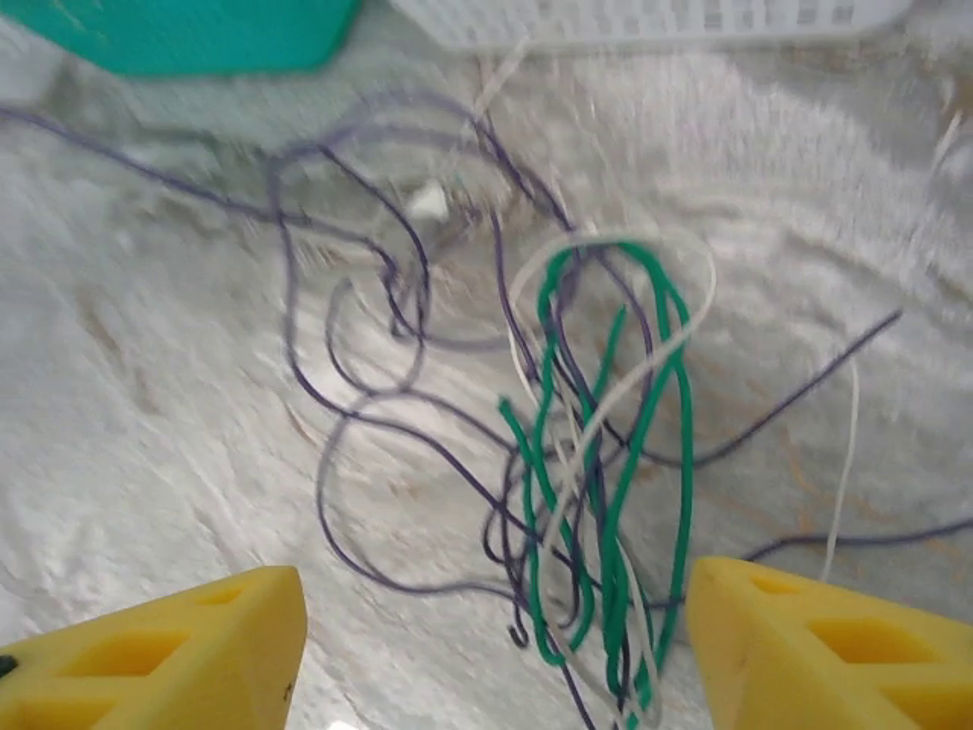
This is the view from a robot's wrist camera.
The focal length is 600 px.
Which direction, right or left, would you tug the teal basket near <129, 37> to get it farther from the middle of the image?
Answer: left
Suppose the teal basket near <129, 37> gets bumped rightward in the photo. Does that move it toward the centre?
Answer: yes
